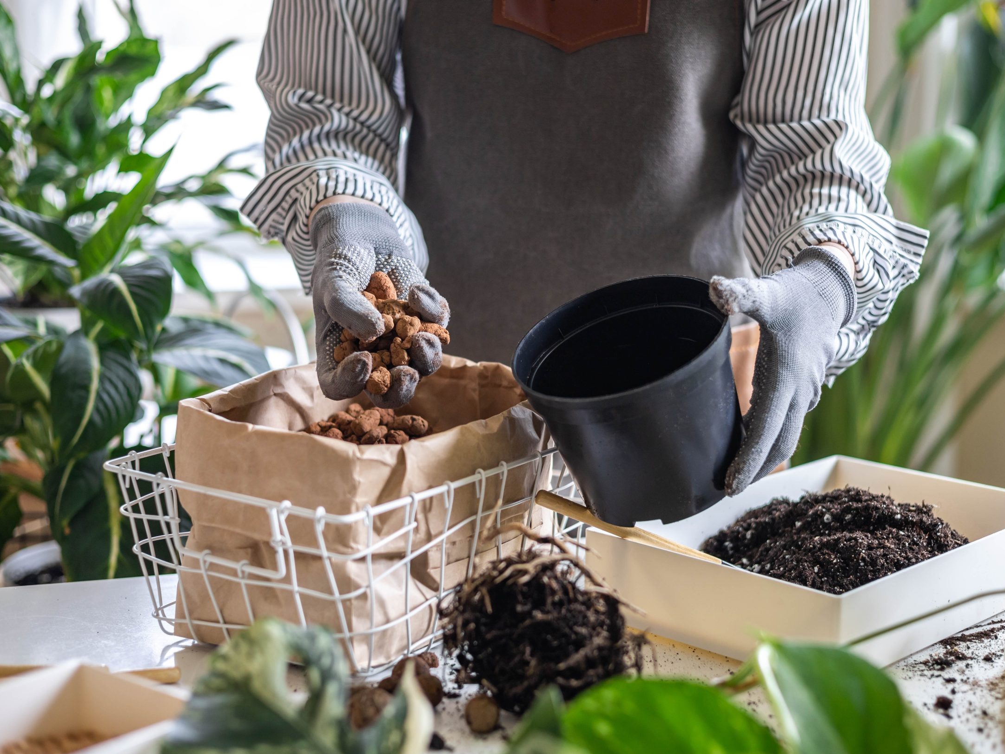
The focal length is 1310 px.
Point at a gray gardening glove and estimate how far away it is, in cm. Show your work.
Position in the image: (784, 351)
Opposite edges: (739, 492), (810, 249)
Span in pixels = √((810 - 739)² + (492 - 249)²) = 253 px
True span ≈ 17.1 cm
Distance from the camera = focal length × true span / span in pixels = 1310 × 17.1 / 253 = 88.5 cm
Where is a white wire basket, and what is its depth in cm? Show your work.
Position in the image: (340, 601)
Opposite edges: (140, 558), (578, 530)
Span in pixels = √((578 - 140)² + (558 - 530)²) = 439 px
True span ≈ 27.5 cm
Distance from the camera = focal length × true span / span in pixels = 1310 × 27.5 / 439 = 82.1 cm
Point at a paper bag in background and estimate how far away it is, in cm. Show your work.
Position in the image: (343, 488)
Opposite edges: (189, 545), (539, 449)
Span in pixels = √((539 - 189)² + (545 - 449)²) = 363 px
True span ≈ 22.0 cm
Distance from the camera = focal length × true span / span in pixels = 1310 × 22.0 / 363 = 79.4 cm
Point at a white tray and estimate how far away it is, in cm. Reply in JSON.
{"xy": [808, 610], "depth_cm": 76.1}
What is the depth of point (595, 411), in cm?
74.4
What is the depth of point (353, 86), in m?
1.20
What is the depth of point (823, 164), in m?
1.09
